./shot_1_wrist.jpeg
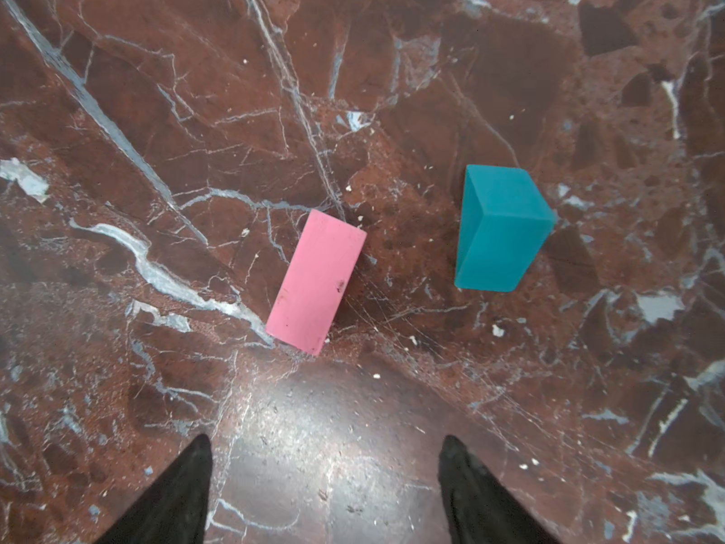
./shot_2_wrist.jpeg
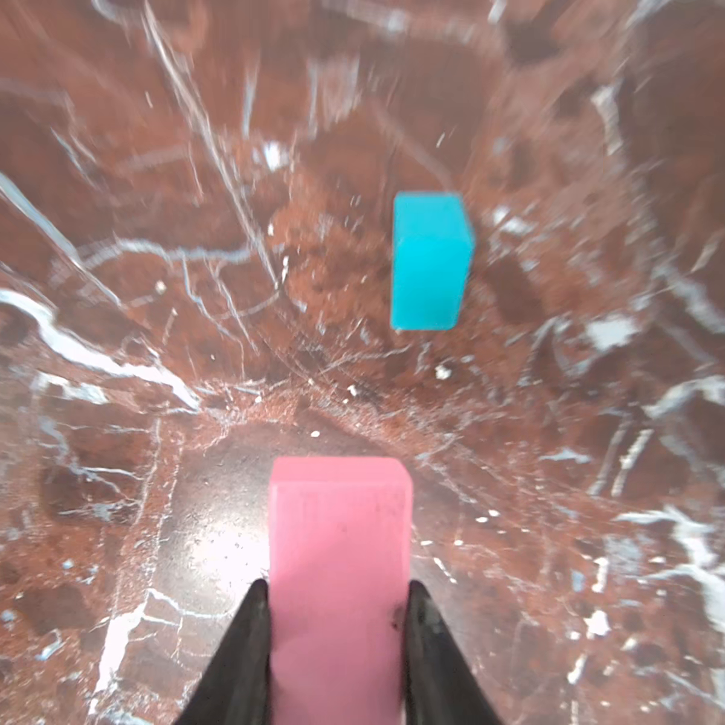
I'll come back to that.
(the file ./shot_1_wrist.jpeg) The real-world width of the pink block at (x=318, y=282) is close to 1.2 inches.
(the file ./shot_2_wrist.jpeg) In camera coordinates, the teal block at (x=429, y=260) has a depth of 6.6 inches.
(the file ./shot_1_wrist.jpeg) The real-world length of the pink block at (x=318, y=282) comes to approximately 2.4 inches.
